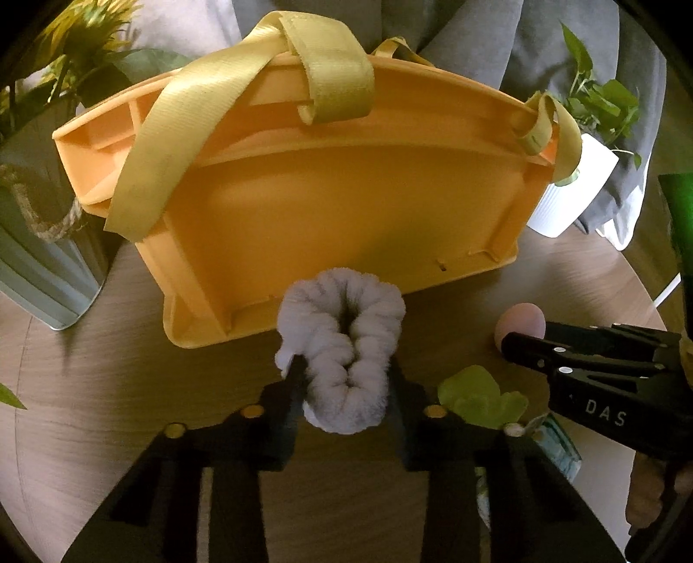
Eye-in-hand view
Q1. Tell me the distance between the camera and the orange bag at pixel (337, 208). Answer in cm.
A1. The camera is 11.3 cm from the orange bag at pixel (337, 208).

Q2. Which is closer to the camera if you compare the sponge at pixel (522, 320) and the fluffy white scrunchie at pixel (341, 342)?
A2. The fluffy white scrunchie is closer to the camera.

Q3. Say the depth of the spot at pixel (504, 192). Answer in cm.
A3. Approximately 14.3 cm.

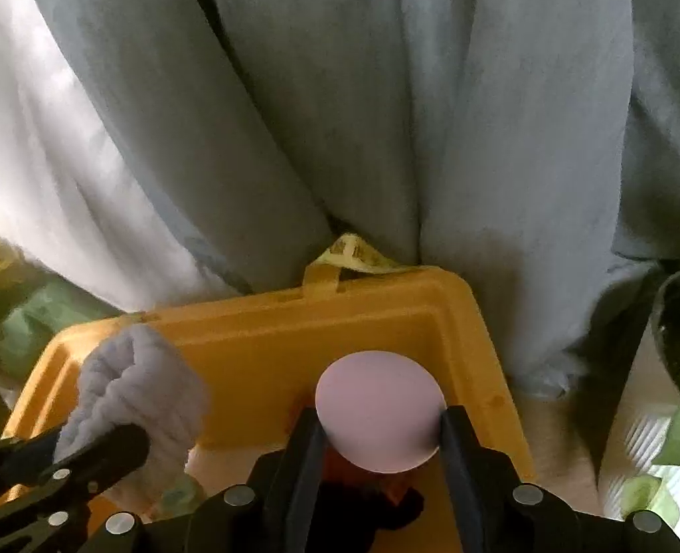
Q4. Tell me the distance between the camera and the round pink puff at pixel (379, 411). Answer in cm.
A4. The camera is 10.3 cm from the round pink puff at pixel (379, 411).

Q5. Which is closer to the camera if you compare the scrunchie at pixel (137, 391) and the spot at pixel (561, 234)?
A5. The scrunchie at pixel (137, 391) is closer to the camera.

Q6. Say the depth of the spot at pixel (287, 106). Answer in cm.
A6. Approximately 18.4 cm.

